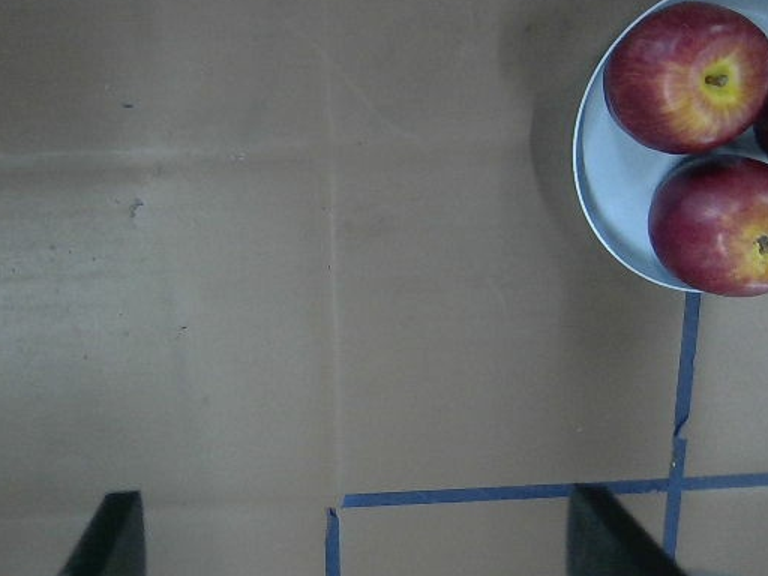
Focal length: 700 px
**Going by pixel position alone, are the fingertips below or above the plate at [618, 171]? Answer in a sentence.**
The fingertips appear below the plate at [618, 171] in the picture.

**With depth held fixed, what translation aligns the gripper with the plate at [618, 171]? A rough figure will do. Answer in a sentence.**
The gripper is lined up with the plate at [618, 171] once it moves 18 cm right and 8 cm up.

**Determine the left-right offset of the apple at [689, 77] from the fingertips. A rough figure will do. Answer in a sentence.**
Relative to the jaws, the side-to-side position of the apple at [689, 77] is 18 cm right.

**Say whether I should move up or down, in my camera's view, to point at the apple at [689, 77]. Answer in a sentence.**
To line up on the apple at [689, 77], the camera view shows the gripper should go up.

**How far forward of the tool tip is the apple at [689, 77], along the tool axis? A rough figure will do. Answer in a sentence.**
The along-axis distance from the fingertips to the apple at [689, 77] works out to 20 cm.

